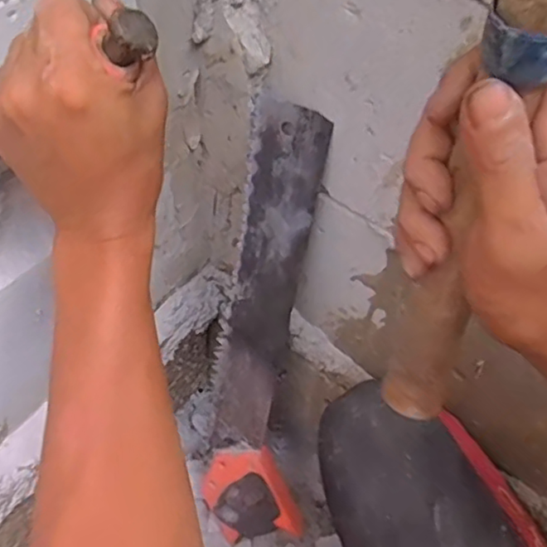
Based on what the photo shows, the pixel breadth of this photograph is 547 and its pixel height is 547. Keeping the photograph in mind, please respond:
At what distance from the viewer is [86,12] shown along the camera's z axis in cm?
28.8

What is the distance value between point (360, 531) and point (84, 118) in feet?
1.322

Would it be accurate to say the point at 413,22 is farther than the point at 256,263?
No

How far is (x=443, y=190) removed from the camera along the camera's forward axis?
25.3 centimetres

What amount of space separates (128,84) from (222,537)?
2.065 feet

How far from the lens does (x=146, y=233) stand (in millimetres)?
328

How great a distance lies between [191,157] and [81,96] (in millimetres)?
280

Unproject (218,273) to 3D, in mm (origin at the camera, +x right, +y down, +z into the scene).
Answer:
(-64, -1, 700)

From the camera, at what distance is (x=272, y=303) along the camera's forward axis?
0.569 meters

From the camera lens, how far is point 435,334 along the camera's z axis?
1.047 feet

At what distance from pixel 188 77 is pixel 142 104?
0.614ft

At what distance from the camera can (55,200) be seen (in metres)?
0.315

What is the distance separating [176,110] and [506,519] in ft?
1.417

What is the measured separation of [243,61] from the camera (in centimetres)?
45.0

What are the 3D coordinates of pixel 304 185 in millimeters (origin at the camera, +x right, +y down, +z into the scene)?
(25, -72, 490)

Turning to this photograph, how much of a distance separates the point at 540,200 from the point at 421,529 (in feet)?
1.140

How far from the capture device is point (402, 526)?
48.8 cm

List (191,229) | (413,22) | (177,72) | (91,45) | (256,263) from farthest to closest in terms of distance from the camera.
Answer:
1. (191,229)
2. (256,263)
3. (177,72)
4. (413,22)
5. (91,45)

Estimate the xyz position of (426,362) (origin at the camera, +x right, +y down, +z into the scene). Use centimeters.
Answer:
(8.5, 4.9, 33.7)

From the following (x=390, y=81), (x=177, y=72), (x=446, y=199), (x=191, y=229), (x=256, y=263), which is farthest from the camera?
(x=191, y=229)

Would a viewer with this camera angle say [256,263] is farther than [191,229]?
No

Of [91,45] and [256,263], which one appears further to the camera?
[256,263]

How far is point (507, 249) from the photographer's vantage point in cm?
22.5
